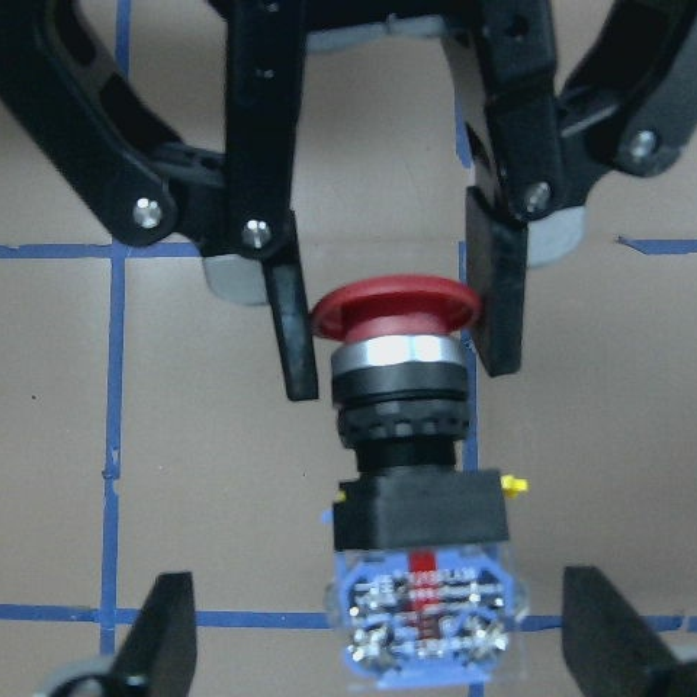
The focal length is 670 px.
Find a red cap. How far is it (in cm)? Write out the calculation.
Pixel: (404, 304)
Edge pixels: (393, 276), (397, 333)
Apparent size = √((397 − 393)² + (333 − 276)²) = 57 px
True size ≈ 1.3 cm
Distance = focal length × true size / apparent size = 670 × 1.3 / 57 = 15.3 cm
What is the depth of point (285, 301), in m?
0.143
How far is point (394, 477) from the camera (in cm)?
15.5
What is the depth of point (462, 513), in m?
0.154
